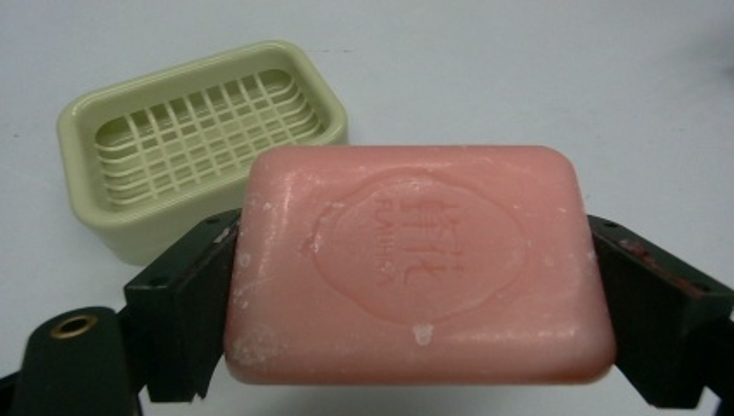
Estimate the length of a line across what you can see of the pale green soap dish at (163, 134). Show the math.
Physical size ≈ 12.4 cm
Edge pixels: (72, 205), (306, 61)
Size in pixels = sqrt((306 - 72)^2 + (205 - 61)^2) = 275 px
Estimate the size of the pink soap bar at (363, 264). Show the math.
Physical size ≈ 7.2 cm
Edge pixels: (235, 266), (595, 263)
Size in pixels = sqrt((595 - 235)^2 + (266 - 263)^2) = 360 px
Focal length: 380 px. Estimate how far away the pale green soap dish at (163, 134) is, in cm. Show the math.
Depth = focal length * physical size / size in pixels = 380 * 12.4 / 275 = 17.1 cm
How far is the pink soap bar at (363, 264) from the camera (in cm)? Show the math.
Depth = focal length * physical size / size in pixels = 380 * 7.2 / 360 = 7.6 cm
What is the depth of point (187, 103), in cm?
19.8
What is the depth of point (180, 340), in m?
0.063
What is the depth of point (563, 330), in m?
0.068
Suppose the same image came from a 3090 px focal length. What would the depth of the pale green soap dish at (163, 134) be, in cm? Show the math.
Depth = focal length * physical size / size in pixels = 3090 * 12.4 / 275 = 139.3 cm
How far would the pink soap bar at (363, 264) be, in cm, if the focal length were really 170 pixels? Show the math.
Depth = focal length * physical size / size in pixels = 170 * 7.2 / 360 = 3.4 cm
